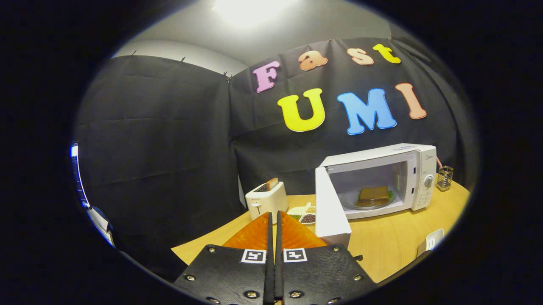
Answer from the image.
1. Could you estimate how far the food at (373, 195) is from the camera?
roughly 14.9 inches
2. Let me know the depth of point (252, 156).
roughly 40.6 inches
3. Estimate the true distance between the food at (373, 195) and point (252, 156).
roughly 33.2 inches
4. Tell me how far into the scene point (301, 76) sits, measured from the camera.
roughly 31.8 inches
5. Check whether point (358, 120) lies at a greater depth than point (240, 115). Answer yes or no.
no
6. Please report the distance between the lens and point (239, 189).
roughly 42.3 inches
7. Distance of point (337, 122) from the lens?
roughly 29.5 inches
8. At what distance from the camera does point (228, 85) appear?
roughly 41.5 inches
